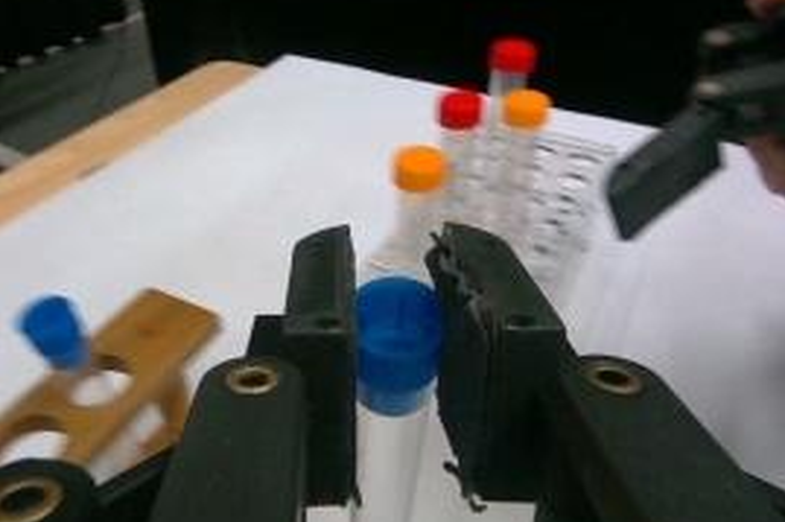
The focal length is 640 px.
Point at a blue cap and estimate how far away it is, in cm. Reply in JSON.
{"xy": [398, 301], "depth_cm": 8.9}
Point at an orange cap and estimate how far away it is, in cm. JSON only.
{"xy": [418, 158], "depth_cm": 25.3}
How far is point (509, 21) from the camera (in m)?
1.003
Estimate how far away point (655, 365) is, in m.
0.323
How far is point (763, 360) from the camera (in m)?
0.324
